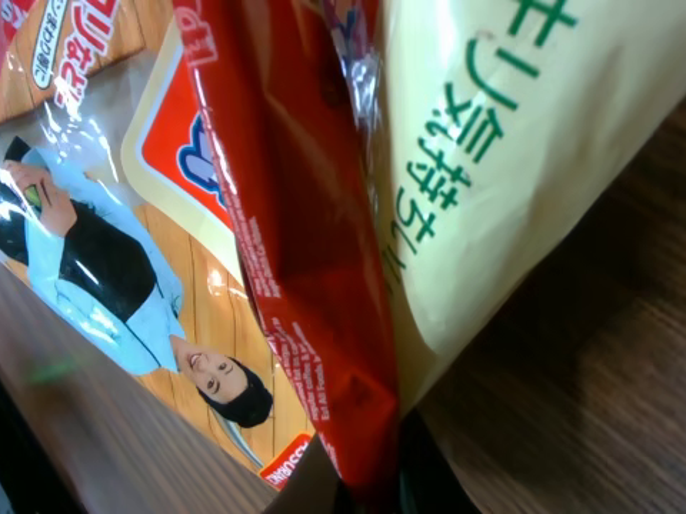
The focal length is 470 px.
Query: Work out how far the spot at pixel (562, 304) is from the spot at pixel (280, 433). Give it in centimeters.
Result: 6.0 centimeters
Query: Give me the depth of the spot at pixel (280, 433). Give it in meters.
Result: 0.095 meters
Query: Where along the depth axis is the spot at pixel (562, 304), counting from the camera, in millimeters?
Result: 80 millimeters
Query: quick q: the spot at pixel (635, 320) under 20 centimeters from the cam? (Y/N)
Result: Y
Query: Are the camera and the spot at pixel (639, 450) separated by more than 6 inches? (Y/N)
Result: N
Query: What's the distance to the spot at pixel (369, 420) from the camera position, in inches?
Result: 2.5 inches
